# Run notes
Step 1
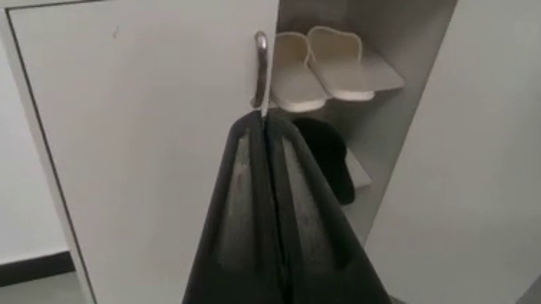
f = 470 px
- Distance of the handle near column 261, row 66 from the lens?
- 53.5 centimetres
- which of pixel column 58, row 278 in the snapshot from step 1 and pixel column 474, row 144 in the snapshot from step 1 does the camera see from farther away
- pixel column 58, row 278 in the snapshot from step 1
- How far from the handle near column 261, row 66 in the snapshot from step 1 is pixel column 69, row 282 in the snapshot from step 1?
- 84.5 centimetres
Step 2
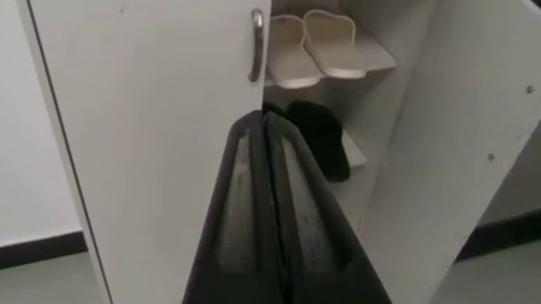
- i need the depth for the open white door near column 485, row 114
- 64.1 centimetres
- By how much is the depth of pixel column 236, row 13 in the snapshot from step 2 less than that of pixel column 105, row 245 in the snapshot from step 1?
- 10.3 centimetres
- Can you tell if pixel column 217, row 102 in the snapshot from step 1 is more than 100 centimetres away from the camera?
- no
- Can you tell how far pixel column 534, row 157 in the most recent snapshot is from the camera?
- 102.7 centimetres
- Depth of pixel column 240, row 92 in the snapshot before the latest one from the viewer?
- 56.6 centimetres
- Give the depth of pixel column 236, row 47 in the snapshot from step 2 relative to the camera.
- 58.6 centimetres
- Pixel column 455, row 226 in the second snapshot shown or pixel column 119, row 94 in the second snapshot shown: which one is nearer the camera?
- pixel column 119, row 94 in the second snapshot shown
